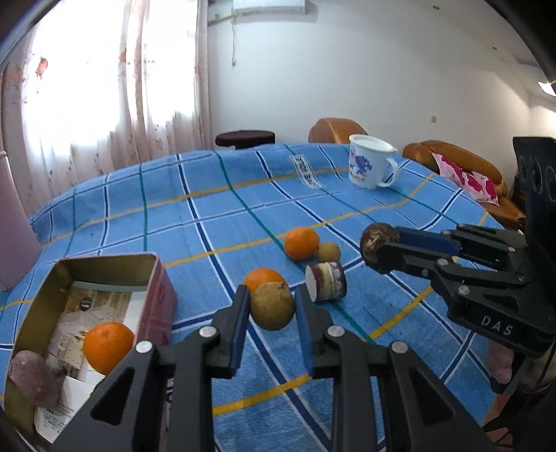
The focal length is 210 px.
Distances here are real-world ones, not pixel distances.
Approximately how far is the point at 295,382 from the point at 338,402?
89 millimetres

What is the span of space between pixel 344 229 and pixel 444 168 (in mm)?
2306

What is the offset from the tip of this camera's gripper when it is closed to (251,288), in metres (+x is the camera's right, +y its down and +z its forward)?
(-0.016, 0.004, 0.031)

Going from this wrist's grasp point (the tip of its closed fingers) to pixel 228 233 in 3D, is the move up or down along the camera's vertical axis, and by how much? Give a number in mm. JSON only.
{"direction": "up", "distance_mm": 40}

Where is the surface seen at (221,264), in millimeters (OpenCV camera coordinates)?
(-52, 28, 216)

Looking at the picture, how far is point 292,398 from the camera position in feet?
0.36

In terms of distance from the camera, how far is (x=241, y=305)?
3.88 inches

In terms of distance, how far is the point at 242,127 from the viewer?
88.31 inches

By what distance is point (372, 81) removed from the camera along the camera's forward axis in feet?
5.71

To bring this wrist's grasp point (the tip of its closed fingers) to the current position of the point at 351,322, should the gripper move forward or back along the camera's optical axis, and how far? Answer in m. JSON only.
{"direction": "forward", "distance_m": 0.032}

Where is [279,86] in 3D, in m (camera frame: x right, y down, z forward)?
(0.082, -1.695, 1.939)

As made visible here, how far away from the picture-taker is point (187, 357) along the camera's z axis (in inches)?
2.43

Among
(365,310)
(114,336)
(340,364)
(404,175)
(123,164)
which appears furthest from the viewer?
(123,164)

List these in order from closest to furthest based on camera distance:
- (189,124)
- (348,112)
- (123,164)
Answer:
(123,164) → (189,124) → (348,112)

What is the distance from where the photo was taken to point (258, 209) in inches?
12.27

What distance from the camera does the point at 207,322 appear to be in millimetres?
161

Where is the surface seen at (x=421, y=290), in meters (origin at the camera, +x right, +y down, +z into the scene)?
(0.158, 0.056, 0.179)

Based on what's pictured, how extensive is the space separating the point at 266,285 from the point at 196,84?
2.34 metres

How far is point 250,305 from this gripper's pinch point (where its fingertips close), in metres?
0.02

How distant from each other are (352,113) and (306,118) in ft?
1.80

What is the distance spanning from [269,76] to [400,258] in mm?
2528

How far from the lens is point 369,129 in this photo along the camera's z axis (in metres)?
2.10

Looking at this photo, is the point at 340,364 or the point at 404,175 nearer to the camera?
the point at 340,364

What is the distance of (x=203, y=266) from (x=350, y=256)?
16.1cm

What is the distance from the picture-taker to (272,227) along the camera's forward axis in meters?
0.28

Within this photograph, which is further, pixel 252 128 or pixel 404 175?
pixel 252 128

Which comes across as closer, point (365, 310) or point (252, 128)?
point (365, 310)
